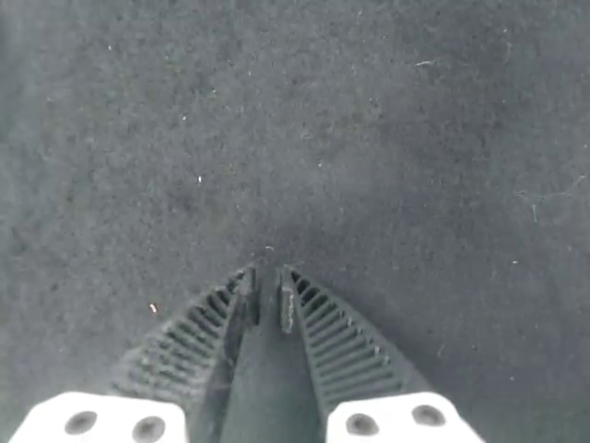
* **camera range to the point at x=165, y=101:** 139 millimetres
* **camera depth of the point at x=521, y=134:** 140 millimetres
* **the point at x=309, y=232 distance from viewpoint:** 135 millimetres
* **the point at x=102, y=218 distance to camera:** 136 millimetres
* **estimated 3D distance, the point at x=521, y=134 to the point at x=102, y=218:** 141 millimetres
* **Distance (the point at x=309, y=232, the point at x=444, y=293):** 48 millimetres
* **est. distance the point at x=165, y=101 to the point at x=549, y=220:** 133 millimetres
